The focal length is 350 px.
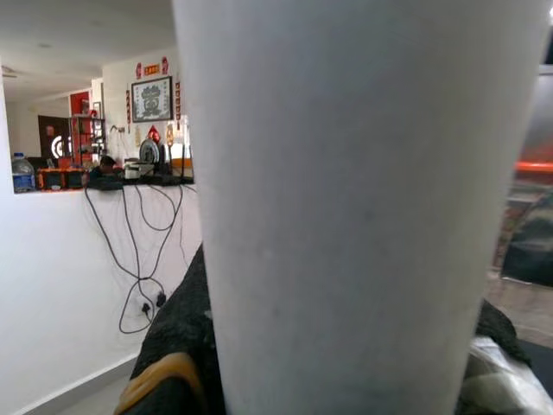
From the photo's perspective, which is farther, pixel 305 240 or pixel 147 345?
pixel 147 345

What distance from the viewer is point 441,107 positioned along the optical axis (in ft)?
0.138

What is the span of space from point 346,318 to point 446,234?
0.018 m

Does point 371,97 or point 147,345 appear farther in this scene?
point 147,345

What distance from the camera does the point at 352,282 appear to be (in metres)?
0.047

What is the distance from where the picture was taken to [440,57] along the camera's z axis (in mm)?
41

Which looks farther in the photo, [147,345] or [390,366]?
[147,345]

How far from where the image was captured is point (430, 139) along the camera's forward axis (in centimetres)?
4.3

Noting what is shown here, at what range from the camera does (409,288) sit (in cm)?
4.7

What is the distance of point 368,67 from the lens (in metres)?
0.040

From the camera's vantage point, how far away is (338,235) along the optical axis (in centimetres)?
4.6

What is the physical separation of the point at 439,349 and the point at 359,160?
0.102 ft

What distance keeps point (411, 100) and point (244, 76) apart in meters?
0.021

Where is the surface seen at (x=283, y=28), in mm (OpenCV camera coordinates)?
(1, -21, 41)

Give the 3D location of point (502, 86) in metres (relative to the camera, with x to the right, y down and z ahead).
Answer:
(0.027, -0.014, 0.042)

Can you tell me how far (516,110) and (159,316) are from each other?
3.14 inches

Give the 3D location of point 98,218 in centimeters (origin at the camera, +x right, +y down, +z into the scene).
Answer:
(-68.3, 5.5, 131.6)

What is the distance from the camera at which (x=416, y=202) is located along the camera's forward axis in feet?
0.146

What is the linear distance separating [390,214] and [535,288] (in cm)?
94.6

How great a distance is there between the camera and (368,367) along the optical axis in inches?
2.00
